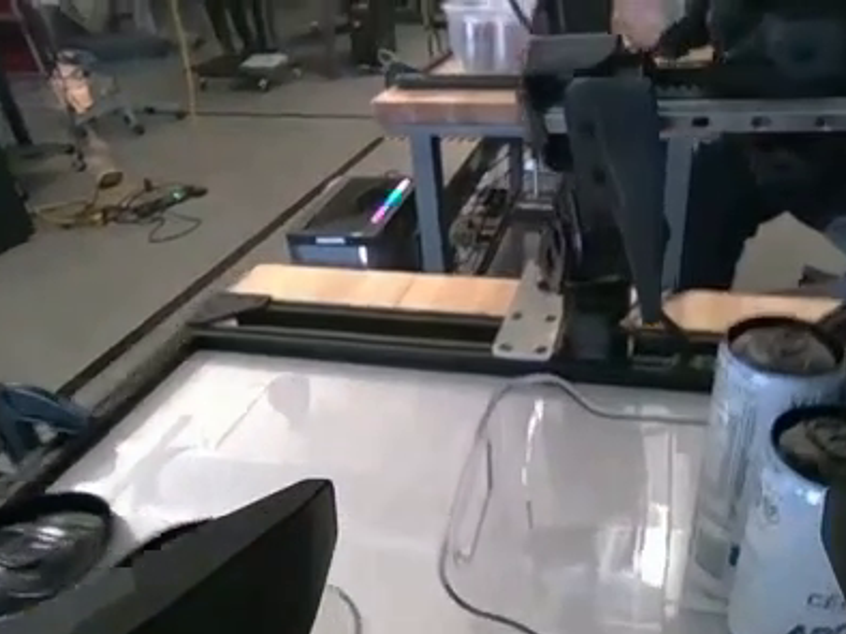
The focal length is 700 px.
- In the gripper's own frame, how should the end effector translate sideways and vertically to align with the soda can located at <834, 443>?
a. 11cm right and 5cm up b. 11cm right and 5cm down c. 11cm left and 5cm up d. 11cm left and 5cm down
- b
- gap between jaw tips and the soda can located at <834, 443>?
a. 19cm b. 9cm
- a
